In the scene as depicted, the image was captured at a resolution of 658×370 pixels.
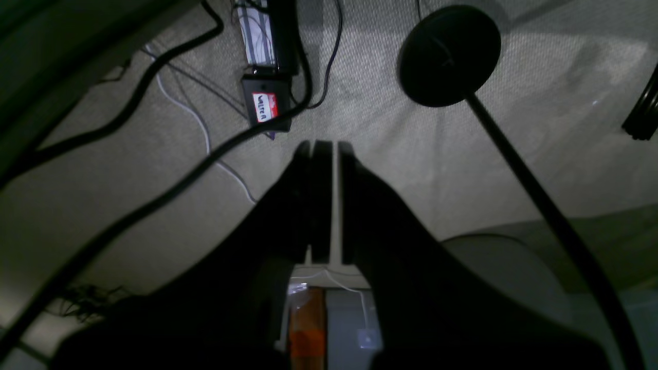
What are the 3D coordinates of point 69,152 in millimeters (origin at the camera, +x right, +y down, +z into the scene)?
(-723, -90, 775)

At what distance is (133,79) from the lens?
2.069 ft

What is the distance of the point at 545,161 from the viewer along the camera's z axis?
803mm

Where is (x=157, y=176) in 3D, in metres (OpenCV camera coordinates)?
(-0.520, -0.027, 0.850)

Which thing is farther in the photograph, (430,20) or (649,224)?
(649,224)

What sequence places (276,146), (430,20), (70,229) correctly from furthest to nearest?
(70,229)
(276,146)
(430,20)

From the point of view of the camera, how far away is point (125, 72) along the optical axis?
61.6 cm

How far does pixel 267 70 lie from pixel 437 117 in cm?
42.7

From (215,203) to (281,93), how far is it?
1.685 feet

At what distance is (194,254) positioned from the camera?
1179 mm

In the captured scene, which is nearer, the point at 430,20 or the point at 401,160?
the point at 430,20

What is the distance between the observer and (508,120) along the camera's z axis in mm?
702

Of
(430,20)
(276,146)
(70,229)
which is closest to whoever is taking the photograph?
(430,20)

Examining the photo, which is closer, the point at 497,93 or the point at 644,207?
the point at 497,93

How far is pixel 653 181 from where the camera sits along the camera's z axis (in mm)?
875

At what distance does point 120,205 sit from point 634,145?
5.138 ft

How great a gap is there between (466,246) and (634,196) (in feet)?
1.822

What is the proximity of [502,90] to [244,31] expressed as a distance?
0.570m

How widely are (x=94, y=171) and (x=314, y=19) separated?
0.781 m

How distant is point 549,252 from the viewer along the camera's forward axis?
1208 mm

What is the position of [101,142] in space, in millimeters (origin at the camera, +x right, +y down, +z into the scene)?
(-614, -116, 753)

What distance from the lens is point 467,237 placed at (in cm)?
112.0

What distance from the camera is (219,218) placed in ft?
3.293
